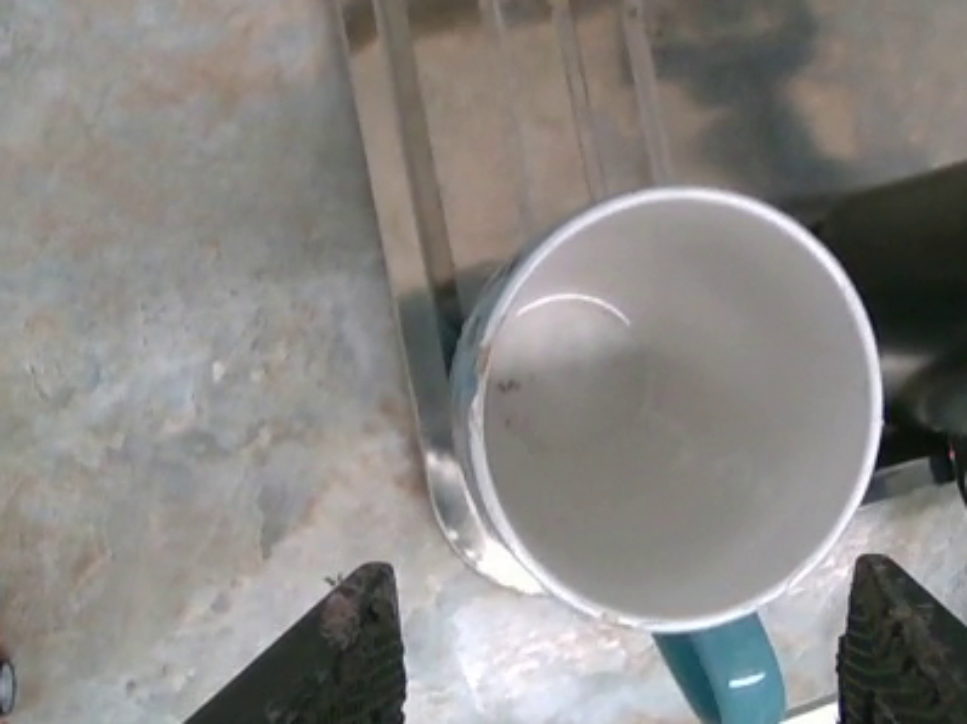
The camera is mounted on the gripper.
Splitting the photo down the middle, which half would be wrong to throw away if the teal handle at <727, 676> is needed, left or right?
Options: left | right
right
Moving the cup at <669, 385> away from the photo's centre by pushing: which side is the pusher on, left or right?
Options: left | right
left
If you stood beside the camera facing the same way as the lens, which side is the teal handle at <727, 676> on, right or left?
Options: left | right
right
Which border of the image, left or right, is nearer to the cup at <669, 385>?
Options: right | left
right
